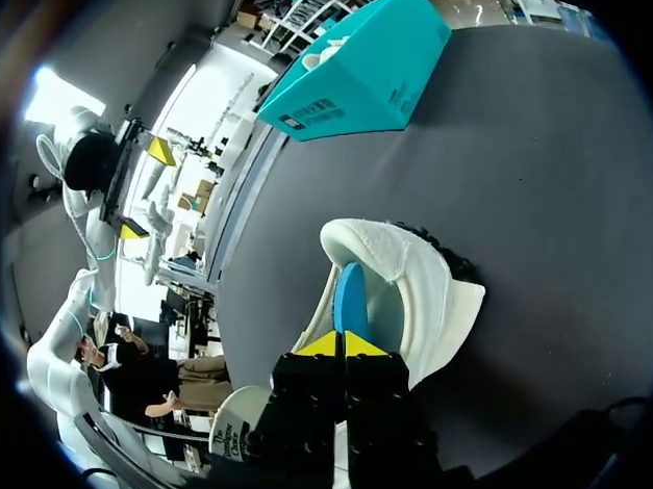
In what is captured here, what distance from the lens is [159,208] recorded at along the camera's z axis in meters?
1.507

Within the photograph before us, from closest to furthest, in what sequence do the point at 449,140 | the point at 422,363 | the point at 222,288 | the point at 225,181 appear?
1. the point at 422,363
2. the point at 449,140
3. the point at 222,288
4. the point at 225,181

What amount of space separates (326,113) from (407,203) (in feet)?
0.693

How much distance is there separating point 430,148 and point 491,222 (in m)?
0.115

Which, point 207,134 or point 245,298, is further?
point 207,134

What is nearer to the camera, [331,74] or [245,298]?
[331,74]

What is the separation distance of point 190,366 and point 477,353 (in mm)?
1569

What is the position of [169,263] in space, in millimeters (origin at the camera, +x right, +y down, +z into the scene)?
(-1412, 156, 1584)

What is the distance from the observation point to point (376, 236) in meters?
0.097

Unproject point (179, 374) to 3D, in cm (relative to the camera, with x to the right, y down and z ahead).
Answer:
(-98.4, 82.5, 100.2)

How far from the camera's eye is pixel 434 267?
3.80 inches

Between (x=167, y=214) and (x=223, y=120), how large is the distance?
2414 millimetres

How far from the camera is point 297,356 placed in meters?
0.083

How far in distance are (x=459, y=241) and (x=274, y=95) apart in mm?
538

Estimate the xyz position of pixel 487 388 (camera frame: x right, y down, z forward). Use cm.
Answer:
(11.8, 10.8, 10.2)

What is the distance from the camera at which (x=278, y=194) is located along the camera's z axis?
20.53 inches

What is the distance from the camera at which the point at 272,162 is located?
665 mm

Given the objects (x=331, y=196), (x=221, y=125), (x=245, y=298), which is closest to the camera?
(x=331, y=196)

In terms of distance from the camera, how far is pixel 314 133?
0.428 meters

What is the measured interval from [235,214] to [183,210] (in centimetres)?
342.1

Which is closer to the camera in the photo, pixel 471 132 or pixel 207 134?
pixel 471 132

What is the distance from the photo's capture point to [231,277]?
0.658 metres

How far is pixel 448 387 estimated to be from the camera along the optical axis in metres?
0.128
